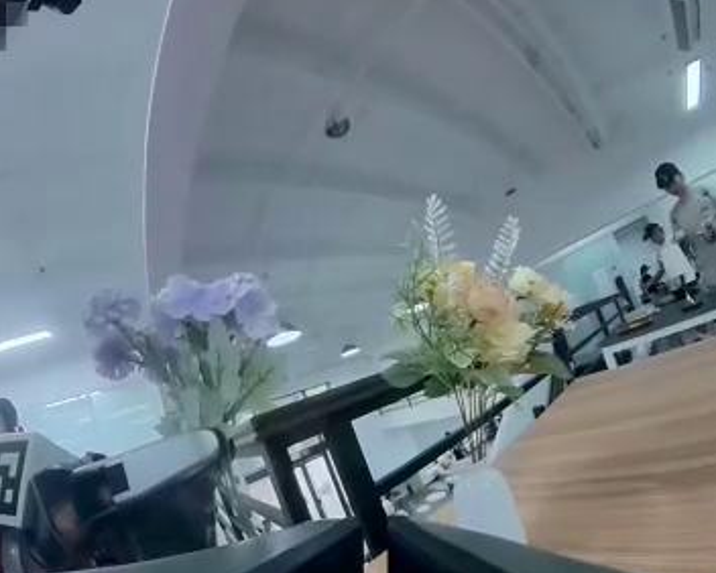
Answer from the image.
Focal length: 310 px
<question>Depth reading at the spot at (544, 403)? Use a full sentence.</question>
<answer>The camera sees the spot at (544, 403) at a depth of 144.7 inches.</answer>
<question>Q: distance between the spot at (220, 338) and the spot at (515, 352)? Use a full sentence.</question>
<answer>The straight-line distance between the spot at (220, 338) and the spot at (515, 352) is 9.5 inches.</answer>
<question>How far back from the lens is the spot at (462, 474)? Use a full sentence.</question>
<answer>Along the camera's viewing axis, the spot at (462, 474) is 9.9 inches out.</answer>
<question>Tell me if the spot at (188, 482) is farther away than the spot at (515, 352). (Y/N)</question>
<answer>N</answer>
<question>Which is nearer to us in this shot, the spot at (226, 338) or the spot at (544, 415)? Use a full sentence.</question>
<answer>Comparing the spot at (226, 338) with the spot at (544, 415), the nearer to the camera is the spot at (226, 338).</answer>
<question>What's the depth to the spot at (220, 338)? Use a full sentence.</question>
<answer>The distance from the camera to the spot at (220, 338) is 9.7 inches.</answer>
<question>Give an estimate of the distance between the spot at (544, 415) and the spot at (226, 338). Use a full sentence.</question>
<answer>The segment joining the spot at (544, 415) and the spot at (226, 338) has a length of 32.1 inches.</answer>
